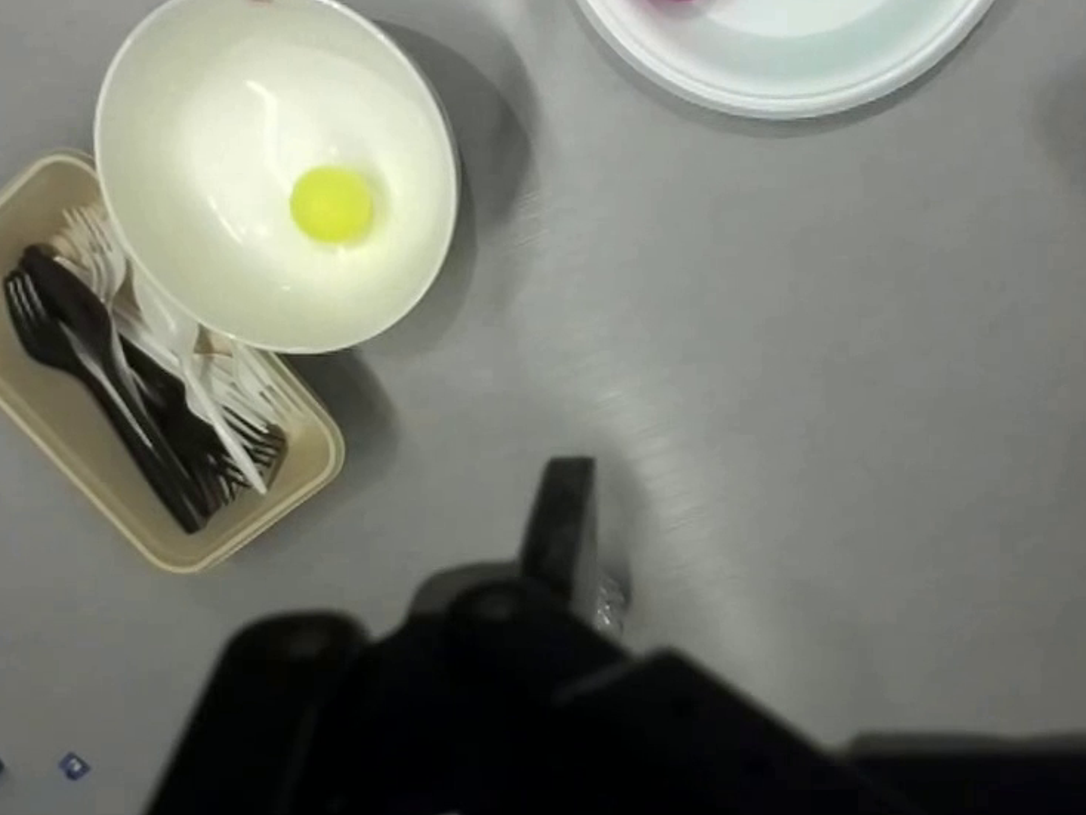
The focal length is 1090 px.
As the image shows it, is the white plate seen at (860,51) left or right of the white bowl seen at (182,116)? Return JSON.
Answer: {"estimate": "right"}
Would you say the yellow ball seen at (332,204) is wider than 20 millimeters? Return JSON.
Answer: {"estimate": true}
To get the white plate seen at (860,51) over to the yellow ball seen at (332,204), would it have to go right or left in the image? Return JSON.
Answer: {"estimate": "left"}
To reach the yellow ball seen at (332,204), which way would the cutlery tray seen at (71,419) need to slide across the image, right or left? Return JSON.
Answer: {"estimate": "right"}
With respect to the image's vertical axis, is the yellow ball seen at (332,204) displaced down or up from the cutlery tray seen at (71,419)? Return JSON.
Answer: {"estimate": "up"}
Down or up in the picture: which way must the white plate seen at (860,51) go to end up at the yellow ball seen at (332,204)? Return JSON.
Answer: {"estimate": "down"}
